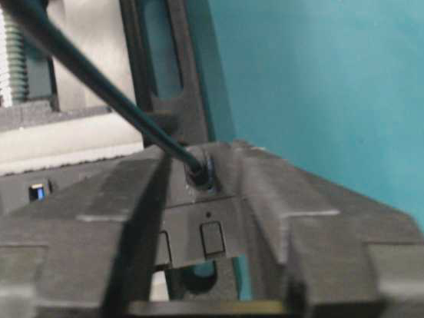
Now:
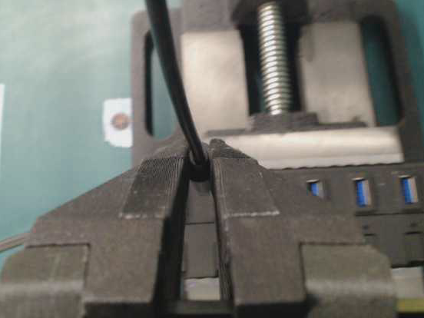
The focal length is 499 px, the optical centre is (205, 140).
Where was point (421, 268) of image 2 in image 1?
[163, 273]
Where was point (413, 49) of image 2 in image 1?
[199, 7]
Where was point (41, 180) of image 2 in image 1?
out of view
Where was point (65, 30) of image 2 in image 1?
out of view
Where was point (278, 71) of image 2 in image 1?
[9, 52]
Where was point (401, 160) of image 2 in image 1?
[143, 149]
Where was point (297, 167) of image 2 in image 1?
[21, 171]
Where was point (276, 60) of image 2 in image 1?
[6, 39]
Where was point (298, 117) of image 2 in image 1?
[28, 108]
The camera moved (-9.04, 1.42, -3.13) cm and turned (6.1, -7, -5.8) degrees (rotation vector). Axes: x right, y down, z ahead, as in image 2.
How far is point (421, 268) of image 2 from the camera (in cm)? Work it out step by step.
Same point in image 1: (163, 273)
Lens distortion: small
With the camera's turn undone = (163, 273) rotated by (-6.1, 7, 5.8) degrees = (207, 329)
Shift in x = 207 − 421 = -214 px
Pixels from centre = 207 − 205 = 2 px
Depth = (focal length × move right − pixels from centre × move ahead) ÷ shift = (499 × (-9.04) − 2 × (-3.13)) ÷ (-214) = (-4510.96 − (-6.26)) ÷ (-214) = -4504.7 ÷ (-214) = 21.1 cm
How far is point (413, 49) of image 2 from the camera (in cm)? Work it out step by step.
Same point in image 1: (199, 7)
Lens distortion: small
With the camera's turn undone = (199, 7) rotated by (-6.1, 7, 5.8) degrees = (270, 65)
Shift in x = 270 − 413 = -143 px
Pixels from centre = 270 − 205 = 65 px
Depth = (focal length × move right − pixels from centre × move ahead) ÷ shift = (499 × (-9.04) − 65 × (-3.13)) ÷ (-143) = (-4510.96 − (-203.45)) ÷ (-143) = -4307.51 ÷ (-143) = 30.1 cm
